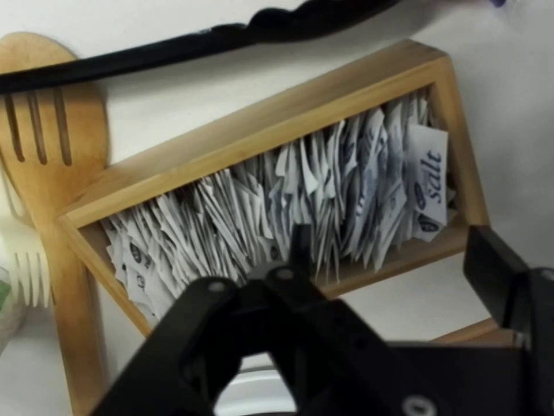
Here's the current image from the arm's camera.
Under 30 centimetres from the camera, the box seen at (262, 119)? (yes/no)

yes

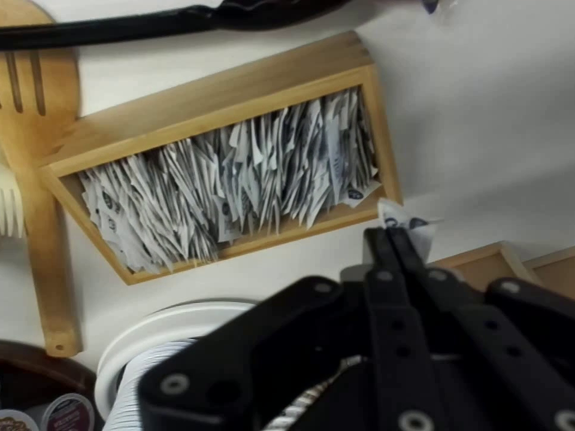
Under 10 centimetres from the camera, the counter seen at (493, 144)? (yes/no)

no

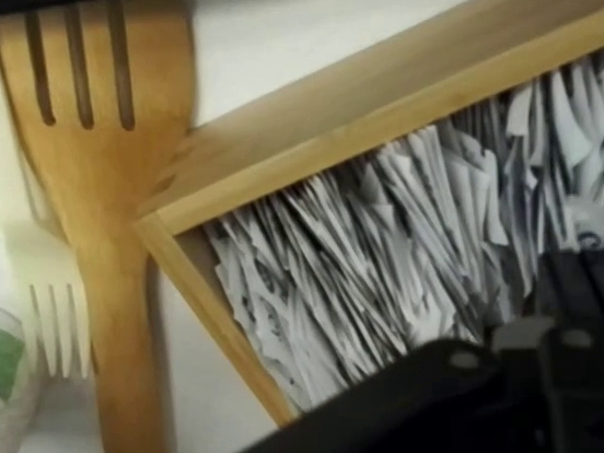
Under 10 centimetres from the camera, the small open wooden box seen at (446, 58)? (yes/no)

no

